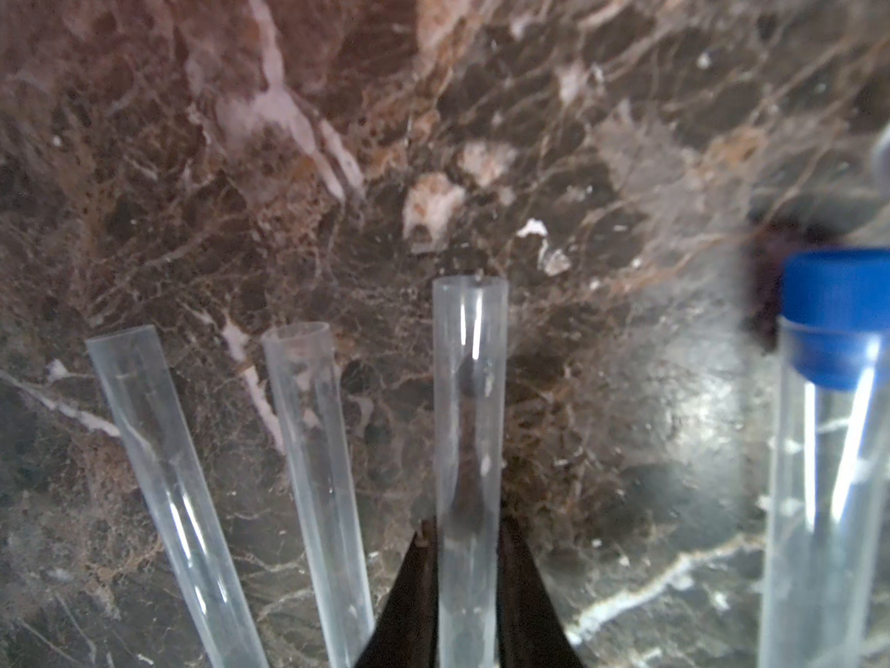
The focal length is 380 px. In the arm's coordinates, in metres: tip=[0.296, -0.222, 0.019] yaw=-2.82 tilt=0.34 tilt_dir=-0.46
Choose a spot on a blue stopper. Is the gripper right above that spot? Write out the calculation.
Blue stopper: at (849, 290)
Where the gripper would land: (465, 523)
Gap right in the picture ~ 0.064 m
Gap up in the picture ~ 0.062 m
Picture right, in the arm's axes = (cos(yaw), sin(yaw)) = (cos(-2.82), sin(-2.82)) = (-0.949, -0.316)
Picture up, in the arm's axes = (-sin(yaw), cos(yaw)) = (0.316, -0.949)
Move = gap right * picture right + gap up * picture up = 0.064 * (-0.949, -0.316) + 0.062 * (0.316, -0.949) = (-0.041, -0.079) m
New position = tip + move = (0.296, -0.222) + (-0.041, -0.079) = (0.255, -0.301) m
Length of the move = sqrt((-0.041)**2 + (-0.079)**2) = 0.089 m
Lined up (within 0.02 m)? 0.089 >= 0.02, so no
